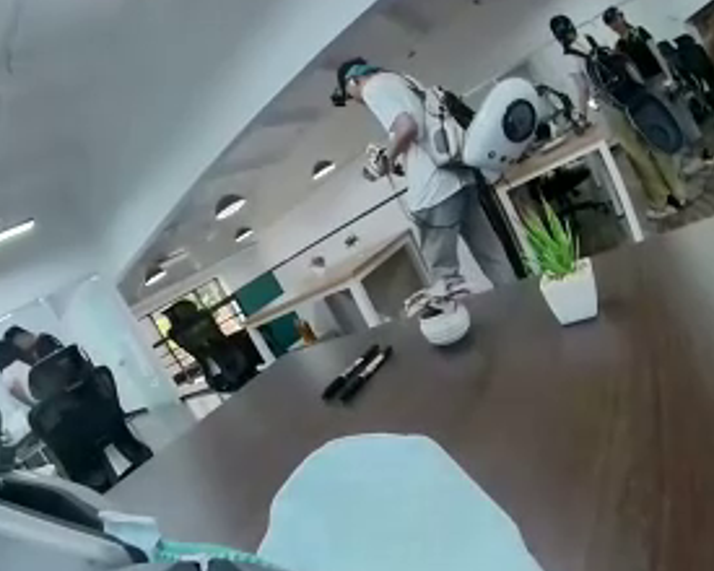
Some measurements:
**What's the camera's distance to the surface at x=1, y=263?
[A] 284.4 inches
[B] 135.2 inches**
B

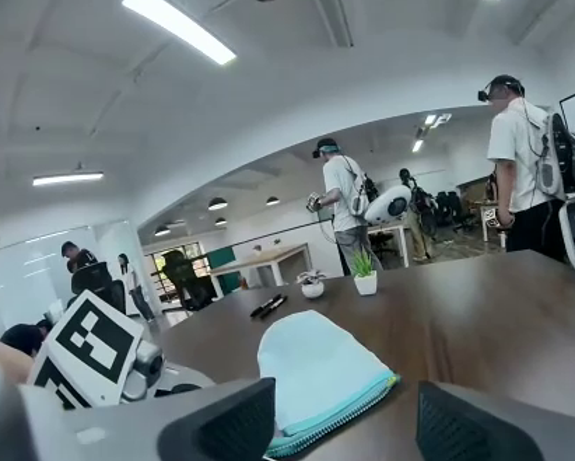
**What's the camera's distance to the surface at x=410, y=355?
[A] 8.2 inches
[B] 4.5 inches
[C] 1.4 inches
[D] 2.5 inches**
A

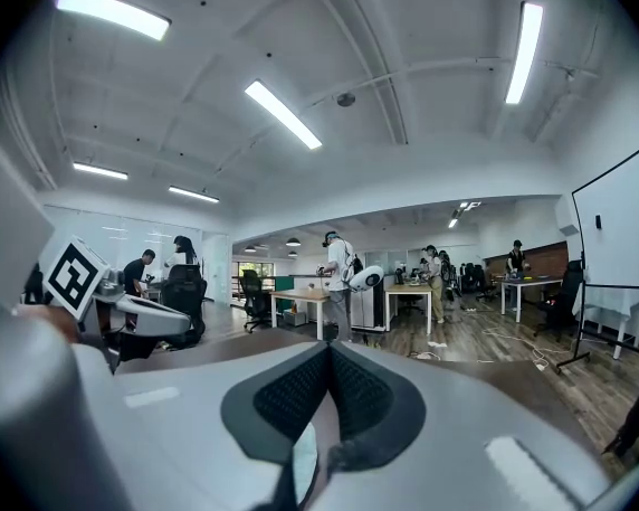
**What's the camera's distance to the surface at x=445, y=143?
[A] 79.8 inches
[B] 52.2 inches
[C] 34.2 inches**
A

